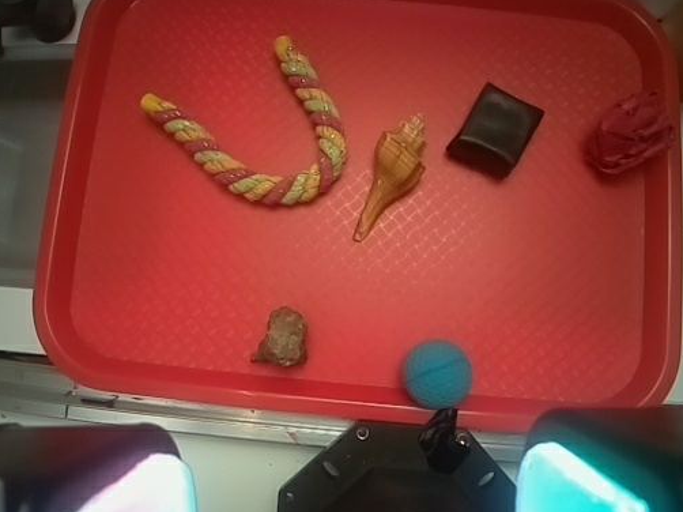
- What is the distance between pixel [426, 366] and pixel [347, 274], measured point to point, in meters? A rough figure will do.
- 0.08 meters
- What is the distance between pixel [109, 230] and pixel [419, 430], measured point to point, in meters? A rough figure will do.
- 0.24 meters
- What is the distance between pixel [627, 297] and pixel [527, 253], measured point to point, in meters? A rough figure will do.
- 0.07 meters
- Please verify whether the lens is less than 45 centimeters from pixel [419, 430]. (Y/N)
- Y
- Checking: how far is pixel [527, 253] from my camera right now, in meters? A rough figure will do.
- 0.29 meters
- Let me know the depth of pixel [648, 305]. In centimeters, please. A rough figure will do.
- 28 centimeters
